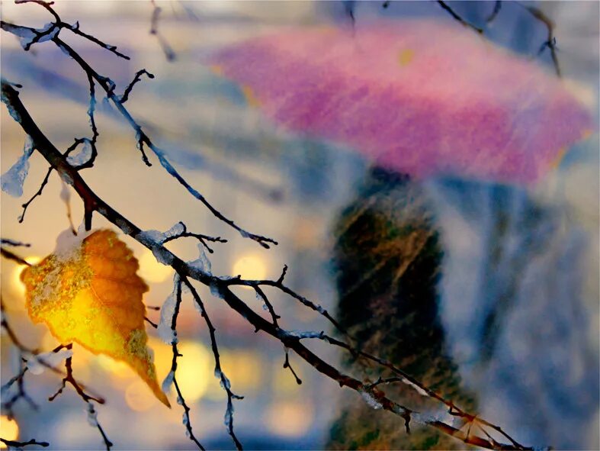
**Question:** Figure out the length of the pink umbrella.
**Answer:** About 0.97 m

